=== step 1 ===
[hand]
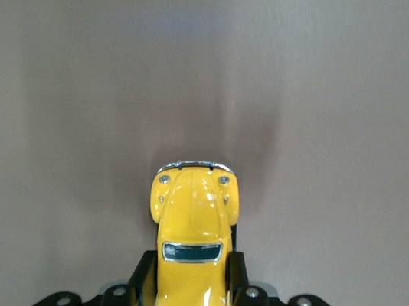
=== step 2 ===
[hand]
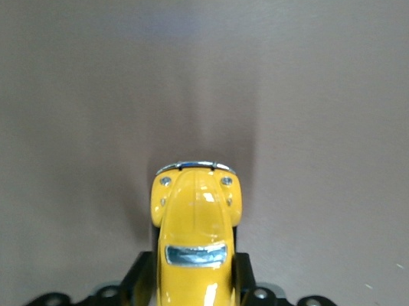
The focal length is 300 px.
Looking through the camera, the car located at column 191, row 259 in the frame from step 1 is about 0.140 meters away.
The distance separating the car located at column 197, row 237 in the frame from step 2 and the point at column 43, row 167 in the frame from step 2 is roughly 0.087 meters.
